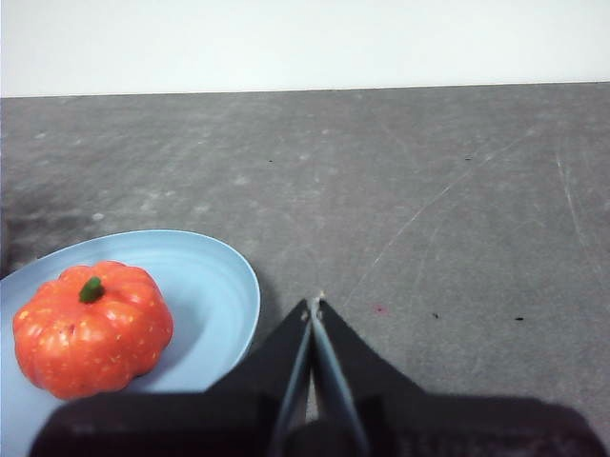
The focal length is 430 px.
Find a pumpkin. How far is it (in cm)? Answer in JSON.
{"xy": [91, 328], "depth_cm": 22.2}
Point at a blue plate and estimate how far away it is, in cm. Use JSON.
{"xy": [224, 287], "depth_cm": 31.6}
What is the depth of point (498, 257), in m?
0.333
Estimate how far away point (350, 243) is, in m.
0.362
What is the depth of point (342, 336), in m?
0.102
